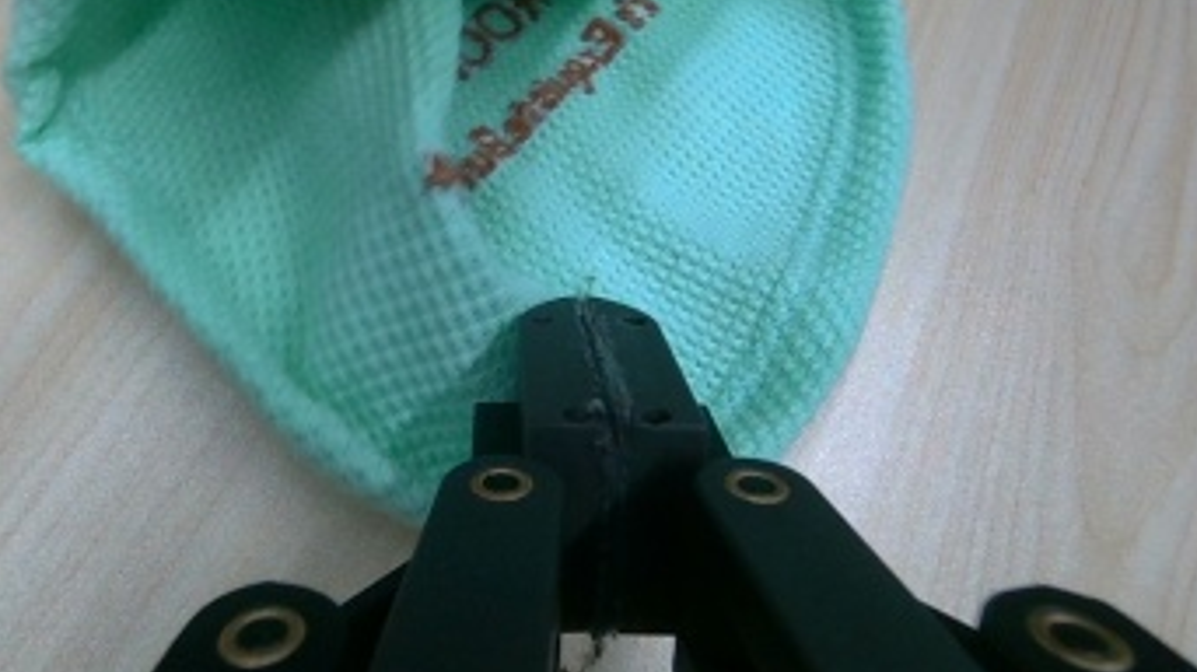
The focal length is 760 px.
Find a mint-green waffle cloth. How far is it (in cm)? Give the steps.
Position in the image: (526, 120)
Opposite edges: (82, 204), (894, 204)
Size in pixels = 894 - 82 = 812 px
True size: about 12.1 cm
Depth = focal length * true size / size in pixels = 760 * 12.1 / 812 = 11.3 cm
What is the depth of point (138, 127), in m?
0.101
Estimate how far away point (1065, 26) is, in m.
0.160
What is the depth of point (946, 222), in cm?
13.7
